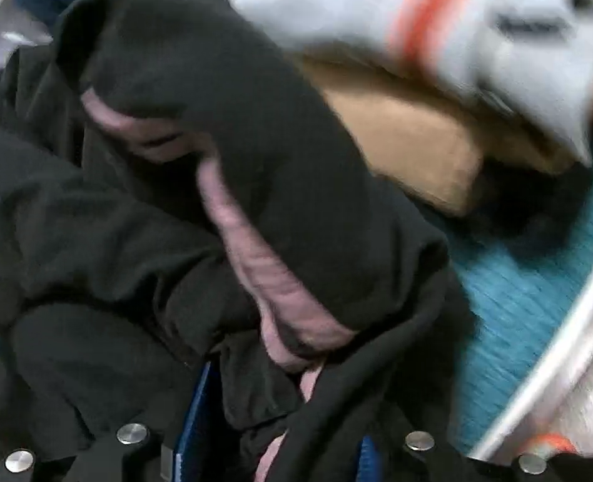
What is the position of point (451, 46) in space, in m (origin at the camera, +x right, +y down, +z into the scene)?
(0.065, -0.081, 0.135)

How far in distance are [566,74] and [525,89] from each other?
20mm

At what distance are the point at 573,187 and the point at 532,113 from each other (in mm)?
97

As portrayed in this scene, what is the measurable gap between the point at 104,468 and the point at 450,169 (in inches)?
6.98

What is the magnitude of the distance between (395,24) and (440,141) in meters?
0.059

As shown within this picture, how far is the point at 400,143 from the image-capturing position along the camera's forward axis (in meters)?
0.188

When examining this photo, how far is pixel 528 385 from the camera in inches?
6.60

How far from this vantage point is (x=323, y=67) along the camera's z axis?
21.4cm

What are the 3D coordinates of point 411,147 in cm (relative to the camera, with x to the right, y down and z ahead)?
(5.8, -4.7, 18.3)

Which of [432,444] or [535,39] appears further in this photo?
[535,39]

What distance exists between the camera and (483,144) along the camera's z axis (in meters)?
0.161

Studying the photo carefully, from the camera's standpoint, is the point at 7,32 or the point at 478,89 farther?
the point at 7,32

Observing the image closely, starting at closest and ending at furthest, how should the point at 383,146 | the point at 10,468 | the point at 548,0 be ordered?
the point at 10,468 < the point at 548,0 < the point at 383,146

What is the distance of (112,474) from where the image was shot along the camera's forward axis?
61 millimetres

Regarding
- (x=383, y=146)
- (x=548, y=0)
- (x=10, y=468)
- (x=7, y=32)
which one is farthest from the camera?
(x=7, y=32)

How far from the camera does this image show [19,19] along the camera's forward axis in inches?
29.24

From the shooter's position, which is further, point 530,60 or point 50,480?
point 530,60

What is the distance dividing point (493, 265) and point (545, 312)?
0.043m

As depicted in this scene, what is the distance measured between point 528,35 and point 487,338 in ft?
0.521

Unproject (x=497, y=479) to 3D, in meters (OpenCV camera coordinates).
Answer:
(0.045, 0.050, 0.063)

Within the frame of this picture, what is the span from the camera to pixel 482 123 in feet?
0.514

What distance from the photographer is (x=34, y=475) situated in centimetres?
5.5

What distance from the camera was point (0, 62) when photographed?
0.782m
